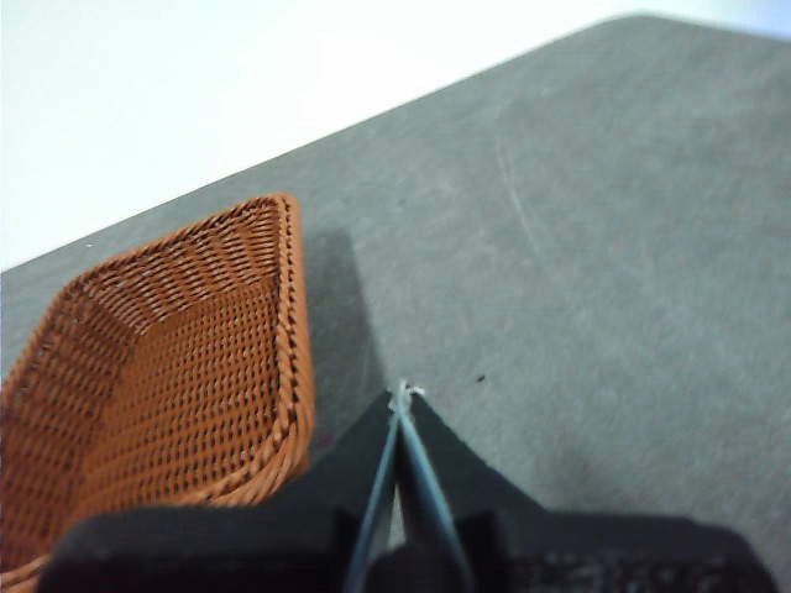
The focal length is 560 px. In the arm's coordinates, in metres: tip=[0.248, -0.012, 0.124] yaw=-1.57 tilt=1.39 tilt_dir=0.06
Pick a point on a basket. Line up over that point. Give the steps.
Basket: pixel (161, 358)
Where the gripper would land: below the image
Gap right in the image: about -0.215 m
Gap up in the image: about 0.216 m
Image right, in the arm's axes = (cos(yaw), sin(yaw)) = (cos(-1.57), sin(-1.57)) = (0.001, -1.000)
Image up, in the arm's axes = (-sin(yaw), cos(yaw)) = (1.000, 0.001)
Move = gap right * image right + gap up * image up = -0.215 * (0.001, -1.000) + 0.216 * (1.000, 0.001) = (0.216, 0.215) m
Goal = tip + move = (0.248, -0.012) + (0.216, 0.215) = (0.464, 0.203) m
Length of the move = sqrt(0.216^2 + 0.215^2) = 0.305 m
Lined up to begin with (within 0.02 m)? 0.305 >= 0.02, so no
